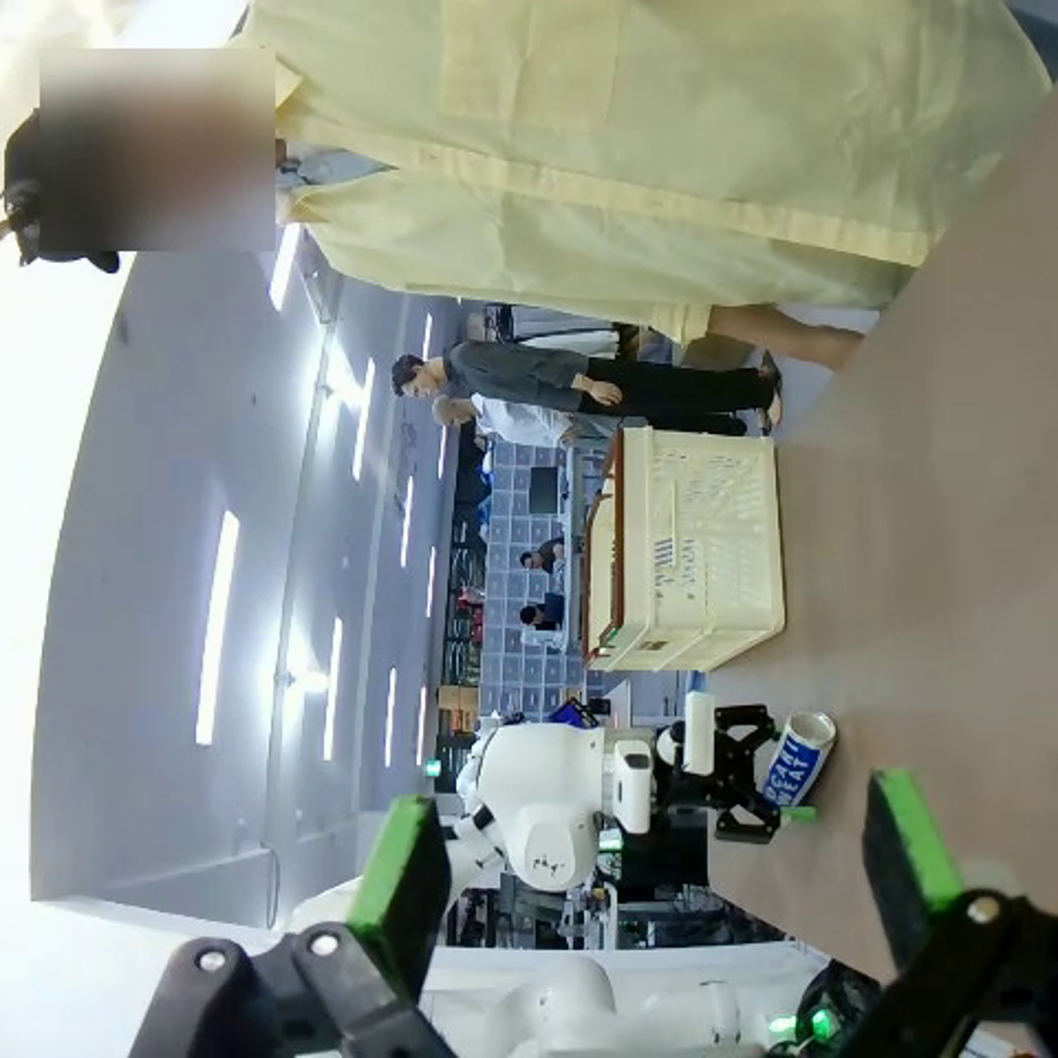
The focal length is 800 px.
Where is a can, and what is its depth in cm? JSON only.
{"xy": [810, 732], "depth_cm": 78.6}
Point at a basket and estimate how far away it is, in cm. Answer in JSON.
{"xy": [684, 578], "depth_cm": 92.4}
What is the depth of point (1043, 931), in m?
0.09
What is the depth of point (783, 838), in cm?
87.9
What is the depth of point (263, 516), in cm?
413.7
